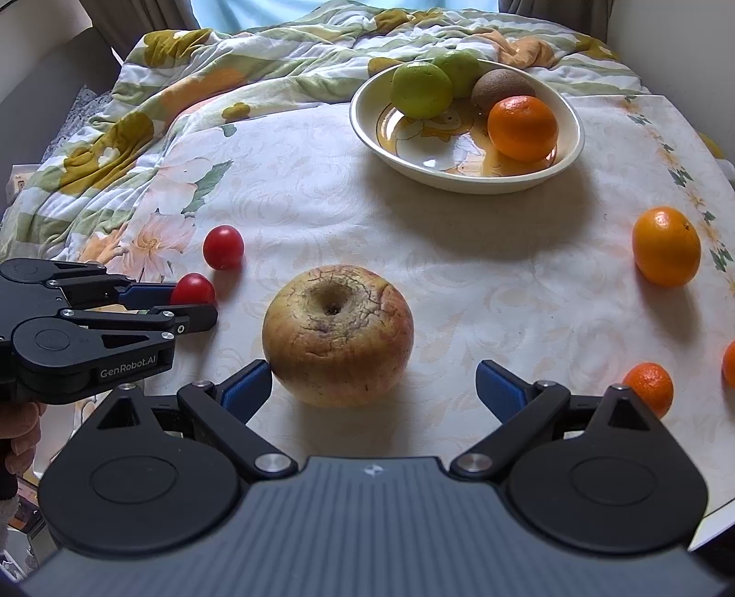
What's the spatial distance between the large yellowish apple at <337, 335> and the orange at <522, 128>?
About 7.6 inches apart.
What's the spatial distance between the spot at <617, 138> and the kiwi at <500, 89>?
About 5.5 inches apart.
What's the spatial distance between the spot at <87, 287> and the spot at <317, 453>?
About 6.8 inches apart.
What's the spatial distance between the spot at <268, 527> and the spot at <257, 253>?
About 8.4 inches apart.
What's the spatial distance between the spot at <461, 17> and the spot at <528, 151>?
About 37.5 inches apart.
